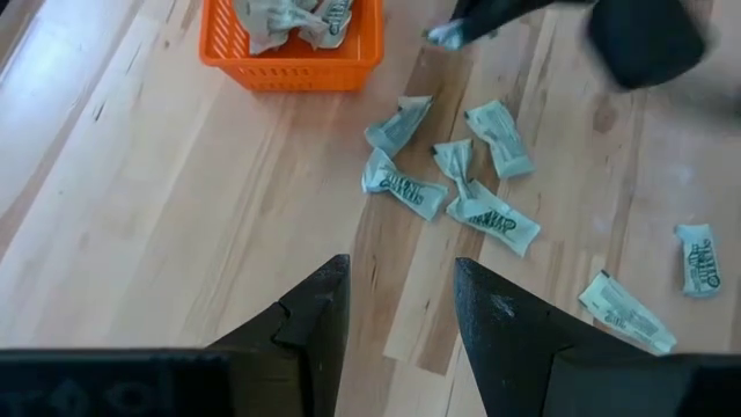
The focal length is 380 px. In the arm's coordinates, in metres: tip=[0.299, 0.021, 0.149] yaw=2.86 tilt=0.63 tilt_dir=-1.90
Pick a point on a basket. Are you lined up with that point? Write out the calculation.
Basket: pixel (292, 68)
Going straight down, the gripper lands at: (383, 301)
Offset right in the image ≈ -0.058 m
Offset up in the image ≈ 0.139 m
Image right, in the arm's axes = (cos(yaw), sin(yaw)) = (cos(2.86), sin(2.86)) = (-0.961, 0.278)
Image up, in the arm's axes = (-sin(yaw), cos(yaw)) = (-0.278, -0.961)
Move = offset right × image right + offset up × image up = -0.058 × (-0.961, 0.278) + 0.139 × (-0.278, -0.961) = (0.017, -0.150) m
New position = tip + move = (0.299, 0.021) + (0.017, -0.150) = (0.316, -0.129) m
Distance to move = √(0.017² + (-0.150)²) = 0.151 m
Lined up (within 0.02 m)? 0.151 ≥ 0.02, so no
